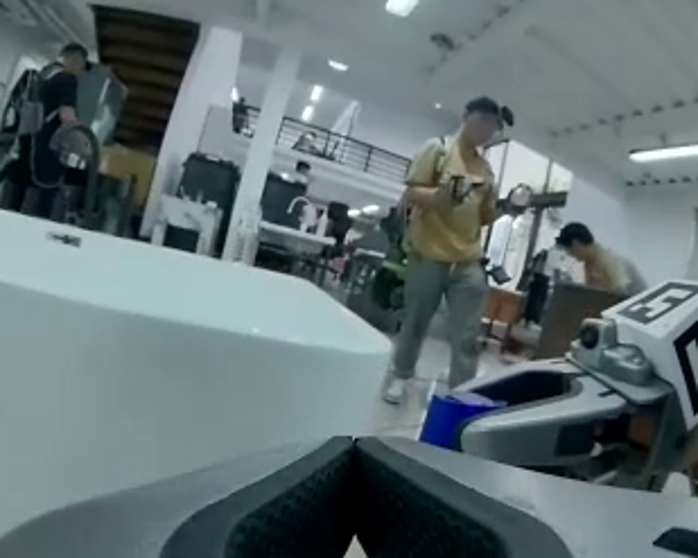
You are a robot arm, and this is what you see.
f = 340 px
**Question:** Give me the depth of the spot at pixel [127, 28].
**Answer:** 2.98 m.

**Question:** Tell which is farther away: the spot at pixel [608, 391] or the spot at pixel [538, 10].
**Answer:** The spot at pixel [538, 10].

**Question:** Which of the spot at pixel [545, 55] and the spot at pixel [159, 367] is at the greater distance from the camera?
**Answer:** The spot at pixel [545, 55].

